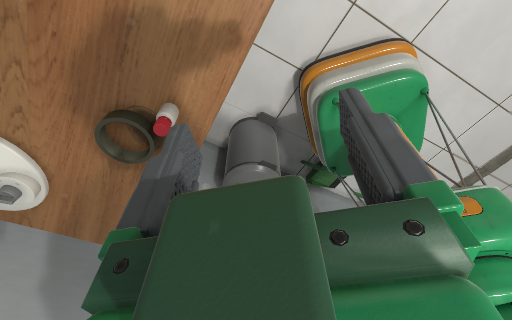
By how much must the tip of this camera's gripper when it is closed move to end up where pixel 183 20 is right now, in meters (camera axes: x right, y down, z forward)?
(-0.095, -0.154, 0.172)

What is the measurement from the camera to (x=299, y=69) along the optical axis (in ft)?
3.744

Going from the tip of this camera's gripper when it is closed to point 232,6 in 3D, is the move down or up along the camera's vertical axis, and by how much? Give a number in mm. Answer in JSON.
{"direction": "up", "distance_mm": 166}

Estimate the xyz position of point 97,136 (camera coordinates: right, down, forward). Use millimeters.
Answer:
(-248, -37, 412)

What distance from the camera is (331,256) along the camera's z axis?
6.3 cm

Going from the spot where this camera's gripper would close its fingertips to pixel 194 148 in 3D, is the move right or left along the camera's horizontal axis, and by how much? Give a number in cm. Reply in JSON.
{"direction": "left", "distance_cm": 4.2}

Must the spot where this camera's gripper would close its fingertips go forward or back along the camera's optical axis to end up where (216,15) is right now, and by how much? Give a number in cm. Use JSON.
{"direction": "forward", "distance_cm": 16.8}

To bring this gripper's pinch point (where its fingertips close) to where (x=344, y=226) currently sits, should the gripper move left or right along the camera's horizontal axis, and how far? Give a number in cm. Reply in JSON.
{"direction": "right", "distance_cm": 1.8}

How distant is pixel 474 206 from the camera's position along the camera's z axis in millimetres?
509

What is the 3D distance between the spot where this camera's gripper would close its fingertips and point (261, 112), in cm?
109.1

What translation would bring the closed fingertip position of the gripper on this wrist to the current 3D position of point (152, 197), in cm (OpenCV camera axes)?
(-4.8, 3.5, -4.6)

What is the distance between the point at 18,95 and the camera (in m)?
0.393

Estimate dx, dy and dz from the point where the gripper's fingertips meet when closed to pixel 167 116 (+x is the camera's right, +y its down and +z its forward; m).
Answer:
(-0.132, -0.043, 0.221)

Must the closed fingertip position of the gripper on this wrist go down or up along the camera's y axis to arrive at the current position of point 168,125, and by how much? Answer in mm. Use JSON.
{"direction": "up", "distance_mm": 29}

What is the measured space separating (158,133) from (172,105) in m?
0.054

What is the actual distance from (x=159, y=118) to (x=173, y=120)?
20 mm

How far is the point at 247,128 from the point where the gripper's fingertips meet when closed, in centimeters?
107.1

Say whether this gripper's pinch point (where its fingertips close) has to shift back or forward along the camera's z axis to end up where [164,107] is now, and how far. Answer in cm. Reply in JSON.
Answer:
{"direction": "forward", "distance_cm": 23.0}

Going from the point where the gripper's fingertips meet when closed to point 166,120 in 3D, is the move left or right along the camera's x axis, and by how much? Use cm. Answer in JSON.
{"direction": "left", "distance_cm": 13.1}

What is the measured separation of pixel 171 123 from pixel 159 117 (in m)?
0.018
